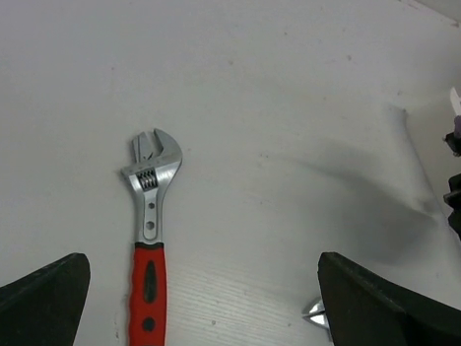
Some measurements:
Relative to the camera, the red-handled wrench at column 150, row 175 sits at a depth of 15.6 inches.
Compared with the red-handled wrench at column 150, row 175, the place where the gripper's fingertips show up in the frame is lower.
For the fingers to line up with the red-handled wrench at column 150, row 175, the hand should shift 2.5 inches left.
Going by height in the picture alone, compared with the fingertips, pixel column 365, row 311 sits lower.
